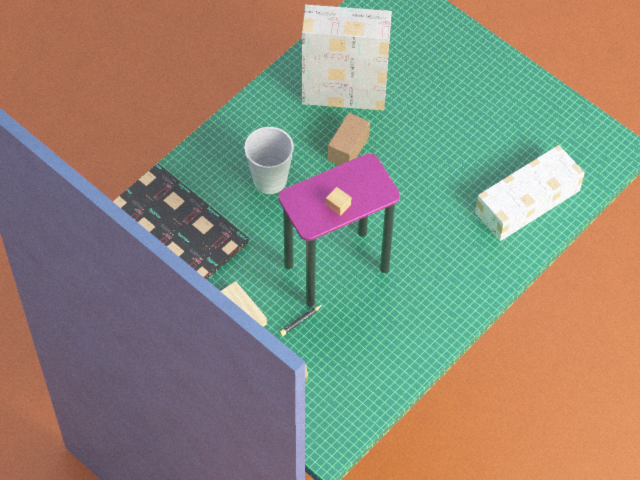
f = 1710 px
If I'm looking through this camera, how far away is the box at pixel x=345, y=56? Use feet. Format: JSON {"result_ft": 10.2}
Depth check: which is nearer the camera, the point at x=78, y=29 or the pen at pixel x=299, y=321? Format: JSON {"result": "pen at pixel x=299, y=321"}
what depth is the cup at pixel x=269, y=158 at
Use feet. Format: JSON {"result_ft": 10.4}
how far away is the point at x=331, y=50 from the camera in this shot
Use feet. Format: JSON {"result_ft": 10.2}
How far is the pen at pixel x=299, y=321 away from the cup at pixel x=269, y=158? Use feet. Format: JSON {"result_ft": 1.1}
Depth estimate for the point at x=486, y=194, please. Use feet. Format: JSON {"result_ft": 10.1}
Camera-to-point at x=61, y=348 range? Use feet. Format: JSON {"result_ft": 10.3}
